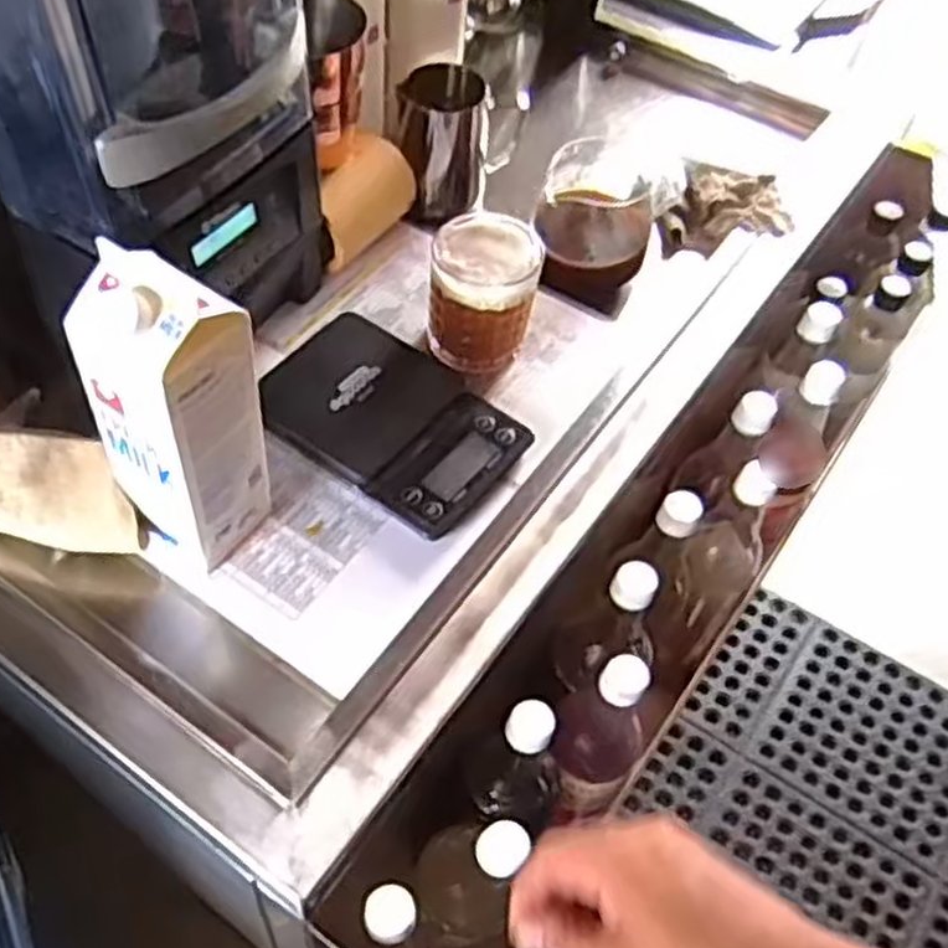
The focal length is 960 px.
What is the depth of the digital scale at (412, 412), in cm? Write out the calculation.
Opposite edges: (291, 352), (494, 489)
Actual size: about 18.7 cm
Apparent size = sqrt((494 - 291)^2 + (489 - 352)^2) = 245 px
Distance from the camera = focal length * actual size / apparent size = 960 * 18.7 / 245 = 73.3 cm
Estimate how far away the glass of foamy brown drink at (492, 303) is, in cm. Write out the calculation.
Opposite edges: (485, 210), (485, 377)
Actual size: about 13.1 cm
Apparent size = 377 - 210 = 167 px
Distance from the camera = focal length * actual size / apparent size = 960 * 13.1 / 167 = 75.3 cm
